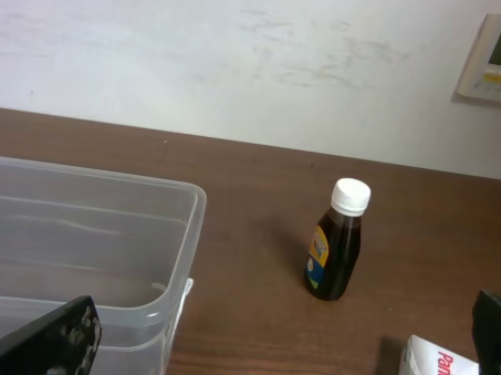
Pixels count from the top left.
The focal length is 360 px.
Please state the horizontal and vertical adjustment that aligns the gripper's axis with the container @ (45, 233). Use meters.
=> left by 0.190 meters and down by 0.089 meters
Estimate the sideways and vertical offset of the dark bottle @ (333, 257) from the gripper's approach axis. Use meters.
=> right by 0.052 meters and down by 0.116 meters
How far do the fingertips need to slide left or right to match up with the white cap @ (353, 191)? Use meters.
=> right by 0.065 meters
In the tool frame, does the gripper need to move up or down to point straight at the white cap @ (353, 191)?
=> down
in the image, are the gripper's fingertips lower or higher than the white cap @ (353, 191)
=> lower
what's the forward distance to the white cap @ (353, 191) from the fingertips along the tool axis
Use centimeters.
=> about 19.4 centimeters
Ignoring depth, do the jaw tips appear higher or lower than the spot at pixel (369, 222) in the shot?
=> lower
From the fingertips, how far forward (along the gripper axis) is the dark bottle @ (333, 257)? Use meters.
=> about 0.187 meters
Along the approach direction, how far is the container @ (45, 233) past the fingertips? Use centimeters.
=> about 17.9 centimeters
